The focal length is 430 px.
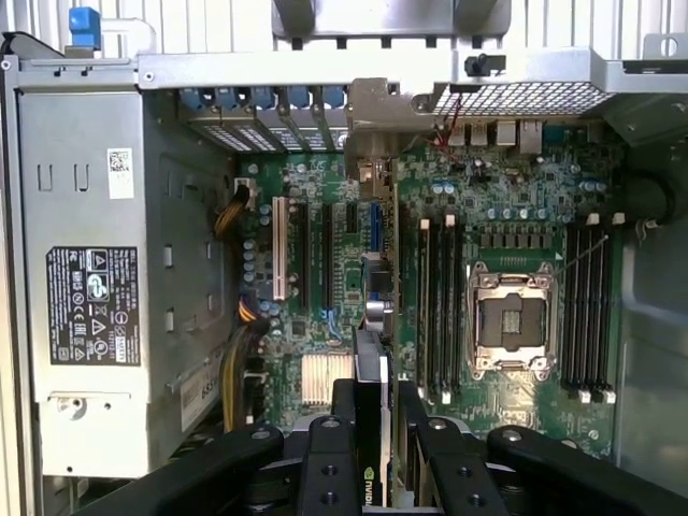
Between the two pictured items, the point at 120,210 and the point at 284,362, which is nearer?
the point at 120,210

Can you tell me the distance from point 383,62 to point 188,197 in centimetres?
15.0

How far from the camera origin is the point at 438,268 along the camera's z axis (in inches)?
14.08

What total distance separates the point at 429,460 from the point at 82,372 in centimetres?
21.0

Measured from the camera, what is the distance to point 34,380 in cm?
23.0

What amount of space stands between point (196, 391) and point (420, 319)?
0.19 meters

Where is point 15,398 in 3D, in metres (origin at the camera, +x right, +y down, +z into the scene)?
(-0.180, 0.074, 0.230)

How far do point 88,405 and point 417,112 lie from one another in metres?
0.23

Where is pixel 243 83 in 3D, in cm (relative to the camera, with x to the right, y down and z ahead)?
(-5.0, -8.9, 21.0)

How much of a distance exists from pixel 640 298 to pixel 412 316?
182 millimetres

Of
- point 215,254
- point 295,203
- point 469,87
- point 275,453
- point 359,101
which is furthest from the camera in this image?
point 295,203

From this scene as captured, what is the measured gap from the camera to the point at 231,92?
23.5cm

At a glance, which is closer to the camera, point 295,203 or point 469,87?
point 469,87

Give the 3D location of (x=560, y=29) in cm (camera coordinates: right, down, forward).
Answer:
(18.5, -20.0, 36.0)

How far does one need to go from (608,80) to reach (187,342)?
28.6cm

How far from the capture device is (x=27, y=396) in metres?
0.23

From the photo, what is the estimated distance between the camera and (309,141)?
1.041ft

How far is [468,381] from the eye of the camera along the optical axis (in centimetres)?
36.6

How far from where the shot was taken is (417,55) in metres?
0.20

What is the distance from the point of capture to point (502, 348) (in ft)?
1.18

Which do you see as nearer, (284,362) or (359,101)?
(359,101)

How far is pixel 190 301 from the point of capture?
0.28 meters

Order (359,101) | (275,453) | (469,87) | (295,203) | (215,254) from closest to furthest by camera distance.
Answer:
(275,453), (359,101), (469,87), (215,254), (295,203)
